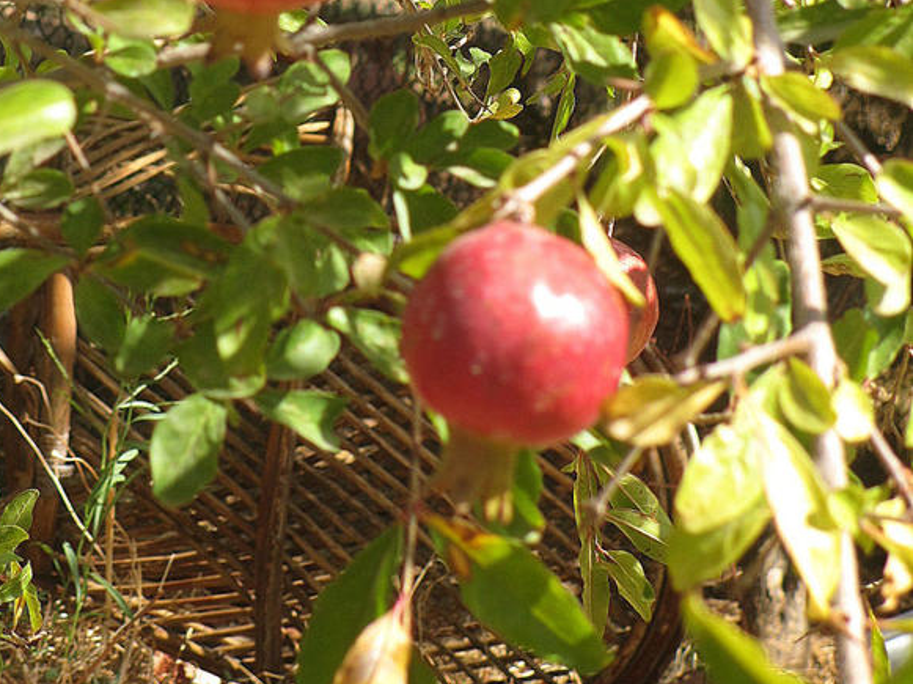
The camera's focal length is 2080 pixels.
Input: Give me the depth of the green leaf located at column 344, row 620. Give it in cm. Just the number.
Output: 72.2
Input: what's the real distance the green leaf located at column 344, row 620 to the tree branch located at column 769, row 66
Give it in cm. Just the number.
Output: 24.5
Input: How much distance separates the camera from the ripe pomegranate fruit located at column 511, row 349 (cm)? Just the number.
Output: 59.5
Input: Point column 135, row 10 and the ripe pomegranate fruit located at column 511, row 349: distance (cm)? Just the number.
Output: 16.3
Input: Depth reading at point column 737, row 447 (cm)? Just the number.
Output: 60.2
Input: What's the camera's distance to the tree branch located at column 769, row 66 (cm)? Just the number.
Output: 65.5
